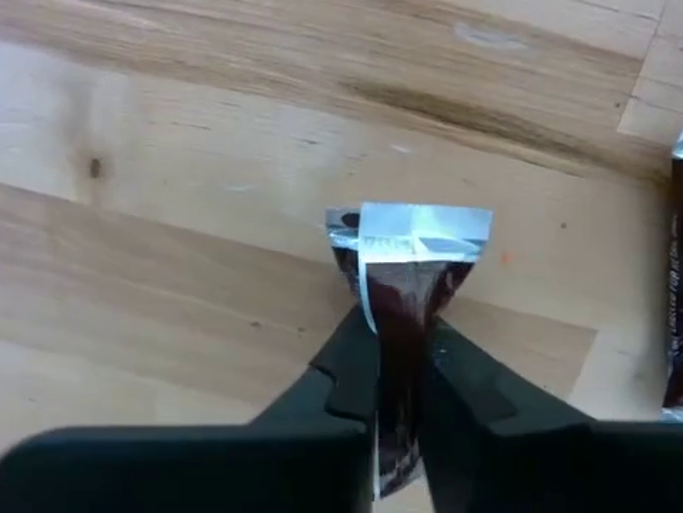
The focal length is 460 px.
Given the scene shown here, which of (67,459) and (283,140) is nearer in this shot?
(67,459)

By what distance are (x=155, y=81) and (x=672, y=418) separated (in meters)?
0.141

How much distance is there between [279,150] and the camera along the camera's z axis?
0.337ft

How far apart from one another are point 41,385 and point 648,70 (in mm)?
168

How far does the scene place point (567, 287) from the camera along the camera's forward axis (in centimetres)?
10.4

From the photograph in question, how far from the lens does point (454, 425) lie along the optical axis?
67mm

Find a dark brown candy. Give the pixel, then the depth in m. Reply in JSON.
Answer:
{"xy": [401, 271], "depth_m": 0.087}

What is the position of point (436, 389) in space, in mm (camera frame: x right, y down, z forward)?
(15, 22, 75)

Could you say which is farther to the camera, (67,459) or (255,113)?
(255,113)

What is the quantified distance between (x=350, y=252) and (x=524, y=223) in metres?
0.041

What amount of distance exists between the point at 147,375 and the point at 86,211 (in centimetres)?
4.6

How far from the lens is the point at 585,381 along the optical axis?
0.111 metres

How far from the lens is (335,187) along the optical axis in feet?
0.340

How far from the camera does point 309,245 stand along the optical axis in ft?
0.357

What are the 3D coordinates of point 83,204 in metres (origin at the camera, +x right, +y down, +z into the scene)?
(-0.062, -0.012, 0.113)

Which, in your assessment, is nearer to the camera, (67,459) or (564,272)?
(67,459)

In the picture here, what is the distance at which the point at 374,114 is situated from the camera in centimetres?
9.8

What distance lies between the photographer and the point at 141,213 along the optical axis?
11.2cm
